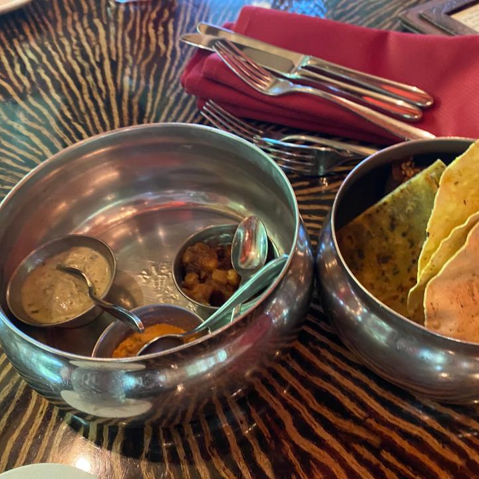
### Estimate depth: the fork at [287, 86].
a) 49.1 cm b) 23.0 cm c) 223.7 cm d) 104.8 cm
a

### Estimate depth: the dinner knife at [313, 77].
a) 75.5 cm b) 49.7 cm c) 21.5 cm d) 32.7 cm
b

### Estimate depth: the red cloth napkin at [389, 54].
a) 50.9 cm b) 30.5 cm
a

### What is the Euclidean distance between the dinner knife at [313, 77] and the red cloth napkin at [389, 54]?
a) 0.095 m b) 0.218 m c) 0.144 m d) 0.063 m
d

